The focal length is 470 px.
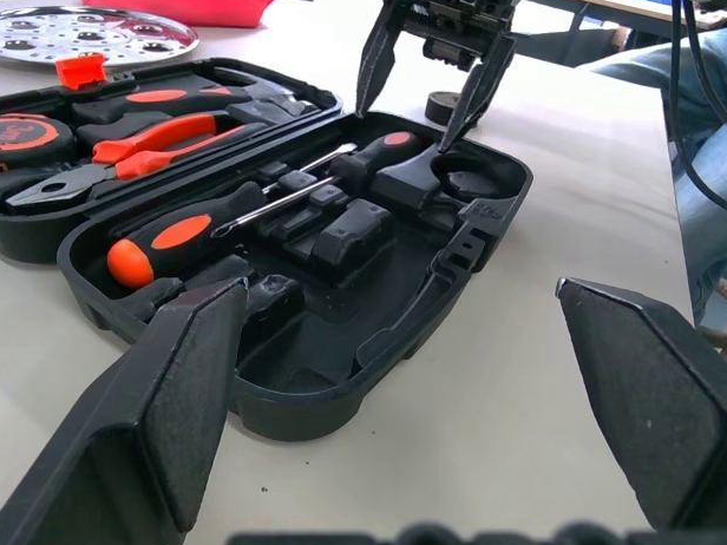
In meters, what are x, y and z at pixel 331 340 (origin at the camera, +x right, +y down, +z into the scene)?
(-0.012, 0.026, 0.182)

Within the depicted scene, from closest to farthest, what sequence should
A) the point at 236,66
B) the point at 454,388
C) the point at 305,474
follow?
the point at 305,474 → the point at 454,388 → the point at 236,66

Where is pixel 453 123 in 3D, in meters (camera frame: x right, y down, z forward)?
(0.053, -0.088, 0.274)

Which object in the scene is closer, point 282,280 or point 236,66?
point 282,280

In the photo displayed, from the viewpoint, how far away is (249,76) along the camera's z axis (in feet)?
1.17

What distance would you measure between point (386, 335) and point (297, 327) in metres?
0.04

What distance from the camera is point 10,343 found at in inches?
6.72

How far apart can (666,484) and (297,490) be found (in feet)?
0.34

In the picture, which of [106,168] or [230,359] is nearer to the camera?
[230,359]

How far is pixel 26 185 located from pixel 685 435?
256 millimetres

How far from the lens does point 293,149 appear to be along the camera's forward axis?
0.28 m

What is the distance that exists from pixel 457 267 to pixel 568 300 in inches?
3.79

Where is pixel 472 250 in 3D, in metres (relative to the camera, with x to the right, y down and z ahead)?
(0.048, -0.010, 0.206)

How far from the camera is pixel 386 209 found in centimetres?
23.3

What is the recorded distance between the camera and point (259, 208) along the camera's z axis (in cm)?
22.4

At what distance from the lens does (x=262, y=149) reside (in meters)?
0.26

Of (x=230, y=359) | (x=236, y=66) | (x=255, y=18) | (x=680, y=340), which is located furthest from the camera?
(x=255, y=18)

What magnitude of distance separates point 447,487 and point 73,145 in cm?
24.6

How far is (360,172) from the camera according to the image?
0.841ft

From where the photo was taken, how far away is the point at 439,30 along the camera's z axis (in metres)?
0.28

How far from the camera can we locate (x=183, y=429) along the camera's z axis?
0.226 feet

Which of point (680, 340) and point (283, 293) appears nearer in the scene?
point (680, 340)

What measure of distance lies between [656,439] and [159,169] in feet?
0.73
